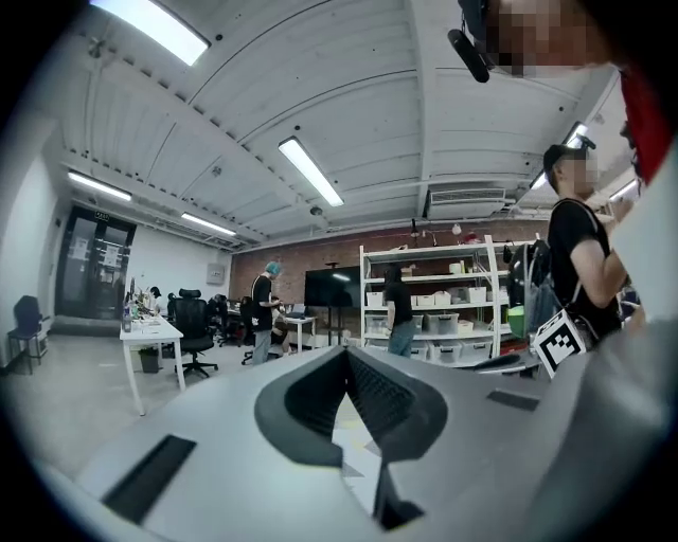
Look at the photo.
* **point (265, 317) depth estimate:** 6.2 ft
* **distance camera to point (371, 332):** 7.6 ft
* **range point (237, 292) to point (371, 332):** 12.9 ft
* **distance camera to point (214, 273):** 12.3 ft
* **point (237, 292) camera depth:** 13.7 ft
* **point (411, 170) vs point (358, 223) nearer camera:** point (411, 170)
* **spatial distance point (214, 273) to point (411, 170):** 16.6 ft
